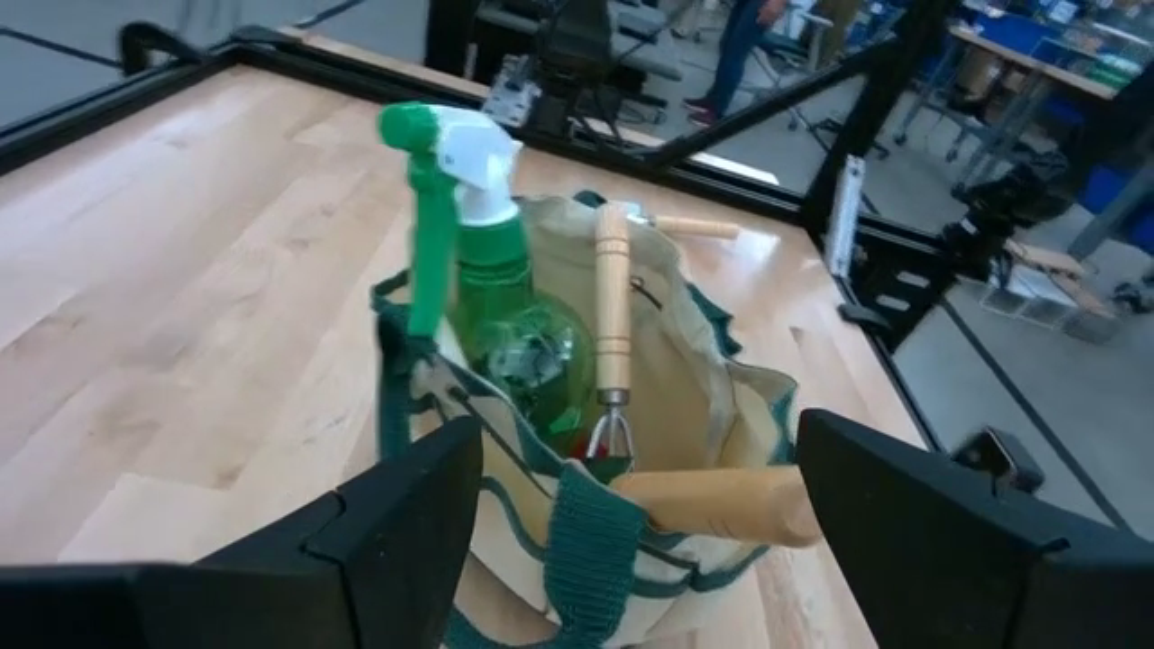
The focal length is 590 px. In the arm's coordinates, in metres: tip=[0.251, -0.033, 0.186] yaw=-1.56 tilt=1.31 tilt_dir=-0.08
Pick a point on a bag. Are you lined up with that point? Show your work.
Bag: pixel (615, 585)
Going straight down, the gripper lands at: (555, 586)
Gap right in the picture ≈ 0.014 m
Gap up in the picture ≈ 0.000 m
Picture right, in the arm's axes = (cos(yaw), sin(yaw)) = (cos(-1.56), sin(-1.56)) = (0.011, -1.000)
Picture up, in the arm's axes = (-sin(yaw), cos(yaw)) = (1.000, 0.011)
Move = gap right * picture right + gap up * picture up = 0.014 * (0.011, -1.000) + 0.000 * (1.000, 0.011) = (0.000, -0.014) m
New position = tip + move = (0.251, -0.033) + (0.000, -0.014) = (0.251, -0.047) m
Length of the move = sqrt(0.000^2 + (-0.014)^2) = 0.014 m
Lined up (within 0.02 m)? 0.014 < 0.02, so yes
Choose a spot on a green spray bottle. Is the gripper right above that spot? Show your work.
Green spray bottle: pixel (523, 334)
Going straight down, the gripper lands at: (555, 586)
Gap right in the picture ≈ -0.013 m
Gap up in the picture ≈ 0.122 m
Picture right, in the arm's axes = (cos(yaw), sin(yaw)) = (cos(-1.56), sin(-1.56)) = (0.011, -1.000)
Picture up, in the arm's axes = (-sin(yaw), cos(yaw)) = (1.000, 0.011)
Move = gap right * picture right + gap up * picture up = -0.013 * (0.011, -1.000) + 0.122 * (1.000, 0.011) = (0.122, 0.014) m
New position = tip + move = (0.251, -0.033) + (0.122, 0.014) = (0.373, -0.019) m
Length of the move = sqrt(0.122^2 + 0.014^2) = 0.123 m
Lined up (within 0.02 m)? 0.123 >= 0.02, so no
